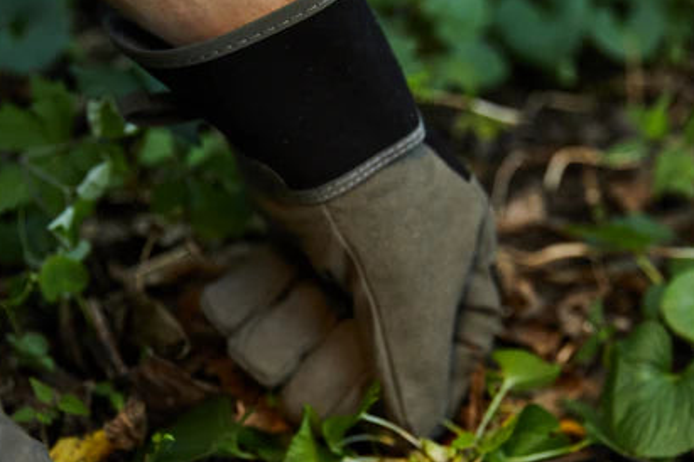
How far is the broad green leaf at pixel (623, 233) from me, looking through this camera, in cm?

77.6 cm

